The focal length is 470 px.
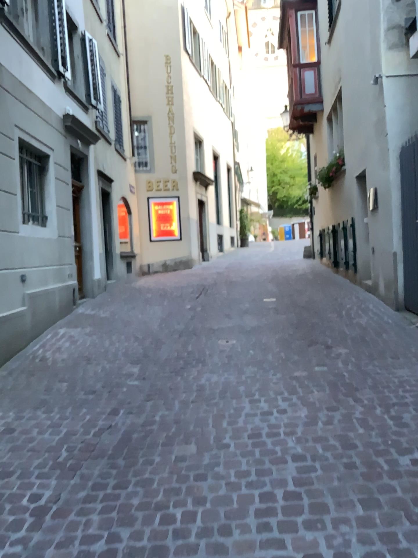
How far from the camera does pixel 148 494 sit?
2281mm

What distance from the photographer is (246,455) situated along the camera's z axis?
2.56 meters

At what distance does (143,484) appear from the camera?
238 cm

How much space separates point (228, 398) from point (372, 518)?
1606 millimetres

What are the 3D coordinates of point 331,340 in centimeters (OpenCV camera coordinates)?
(127, 69, 482)

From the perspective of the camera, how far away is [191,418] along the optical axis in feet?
10.4

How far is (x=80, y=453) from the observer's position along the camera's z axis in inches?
109

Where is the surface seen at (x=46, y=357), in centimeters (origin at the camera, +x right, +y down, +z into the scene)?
(-167, 87, 481)

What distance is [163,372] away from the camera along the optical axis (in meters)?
4.23

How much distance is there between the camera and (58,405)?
3.52 m

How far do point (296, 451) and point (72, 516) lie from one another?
3.89 feet

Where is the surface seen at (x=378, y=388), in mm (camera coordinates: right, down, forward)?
(1235, 832, 3385)

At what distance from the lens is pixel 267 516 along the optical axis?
2012 millimetres

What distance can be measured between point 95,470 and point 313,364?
2178 mm

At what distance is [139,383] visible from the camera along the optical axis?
3971 mm

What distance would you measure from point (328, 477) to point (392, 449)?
1.48ft
